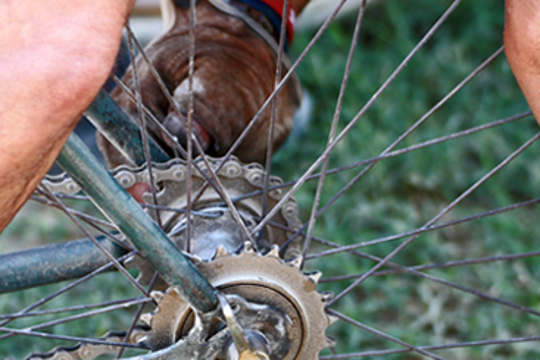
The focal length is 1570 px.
<question>What distance separates the rusty metal part @ (261, 297) from the camera? Answer in a sentence.</question>
<answer>Along the camera's viewing axis, the rusty metal part @ (261, 297) is 0.727 m out.</answer>
